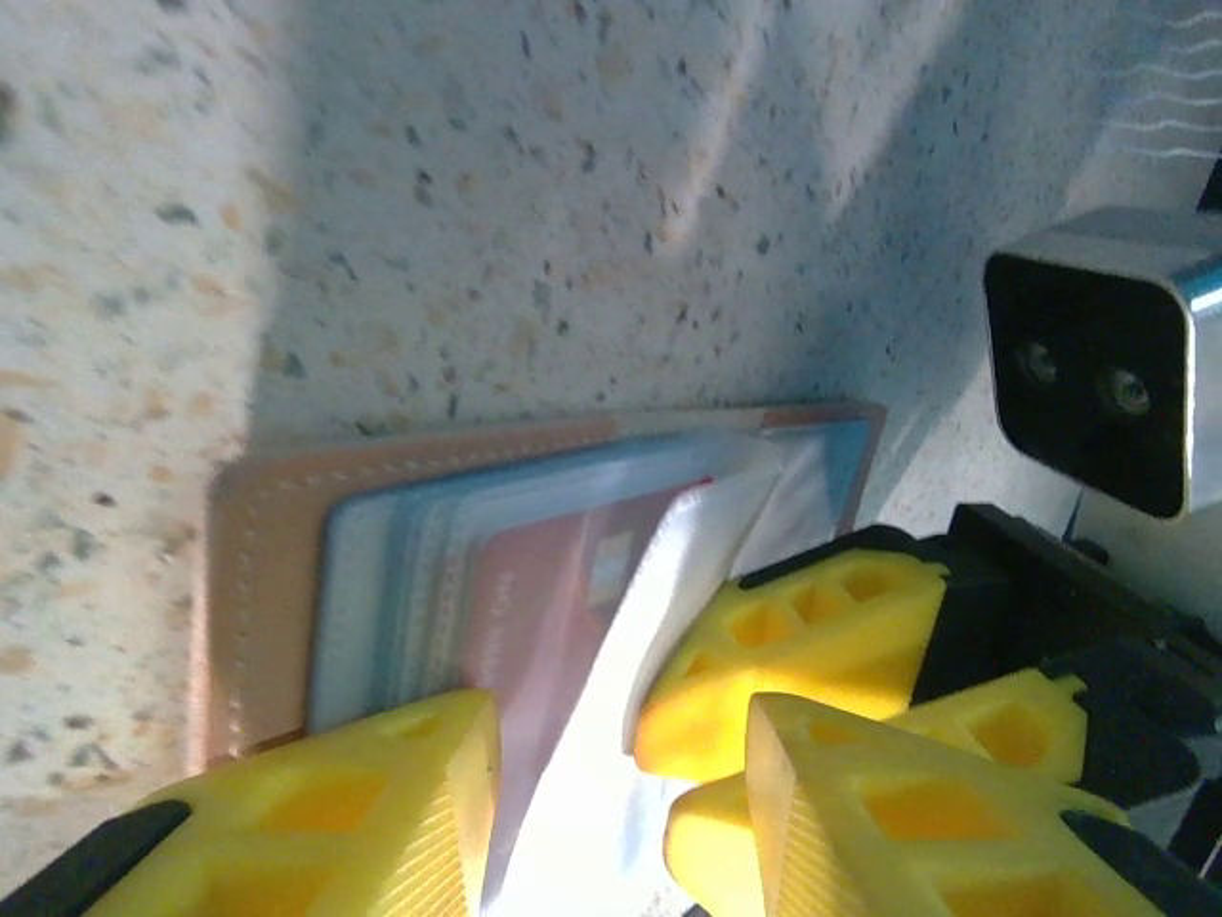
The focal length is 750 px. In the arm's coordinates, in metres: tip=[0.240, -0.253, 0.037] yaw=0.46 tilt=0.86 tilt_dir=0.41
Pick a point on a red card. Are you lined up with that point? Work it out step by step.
Red card: at (545, 612)
Going straight down, the gripper lands at: (513, 654)
Gap right in the image ≈ 0.006 m
Gap up in the image ≈ 0.004 m
Image right, in the arm's axes = (cos(yaw), sin(yaw)) = (cos(0.46), sin(0.46)) = (0.896, 0.444)
Image up, in the arm's axes = (-sin(yaw), cos(yaw)) = (-0.444, 0.896)
Move = gap right × image right + gap up × image up = 0.006 × (0.896, 0.444) + 0.004 × (-0.444, 0.896) = (0.004, 0.006) m
Target = tip + move = (0.240, -0.253) + (0.004, 0.006) = (0.244, -0.247) m
Length of the move = √(0.004² + 0.006²) = 0.007 m
Lined up (within 0.02 m)? 0.007 < 0.02, so yes
